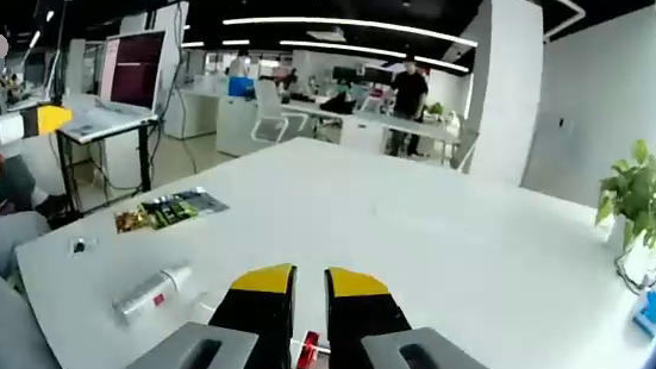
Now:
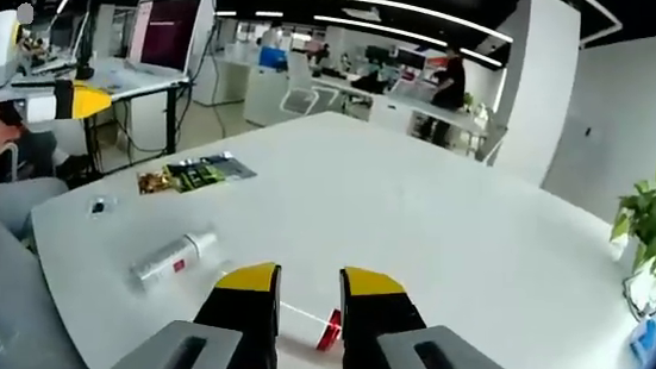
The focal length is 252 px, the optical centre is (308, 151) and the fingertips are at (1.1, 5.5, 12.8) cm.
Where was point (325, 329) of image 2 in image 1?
[301, 351]
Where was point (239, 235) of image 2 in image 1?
[215, 266]
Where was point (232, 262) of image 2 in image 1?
[209, 293]
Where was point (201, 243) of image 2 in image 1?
[178, 277]
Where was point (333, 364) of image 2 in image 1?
out of view
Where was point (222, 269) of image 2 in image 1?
[199, 300]
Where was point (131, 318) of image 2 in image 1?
[118, 351]
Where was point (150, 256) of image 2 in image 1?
[131, 292]
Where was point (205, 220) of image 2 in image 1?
[181, 255]
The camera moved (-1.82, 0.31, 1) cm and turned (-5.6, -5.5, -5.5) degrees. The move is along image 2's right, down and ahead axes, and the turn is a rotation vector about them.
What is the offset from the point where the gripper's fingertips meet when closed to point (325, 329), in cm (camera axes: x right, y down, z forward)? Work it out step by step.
Match in image 1: (301, 351)
Lens distortion: too large to triangulate
Depth by eye ~ 17.9 cm
Right of the camera ~ 1.4 cm
Down from the camera ~ 15.5 cm
From the fingertips = (right, down, depth) - fingertips = (1.4, 15.5, 17.9) - (1.1, 5.5, 12.8) = (0.3, 10.0, 5.1) cm
Between the fingers? no
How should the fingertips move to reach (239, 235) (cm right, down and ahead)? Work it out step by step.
Match in image 1: (215, 266)
Lens distortion: too large to triangulate
Depth by eye ~ 31.9 cm
Right of the camera ~ -9.3 cm
Down from the camera ~ 11.3 cm
From the fingertips = (right, down, depth) - fingertips = (-9.3, 11.3, 31.9) - (1.1, 5.5, 12.8) = (-10.4, 5.8, 19.1) cm
Between the fingers? no
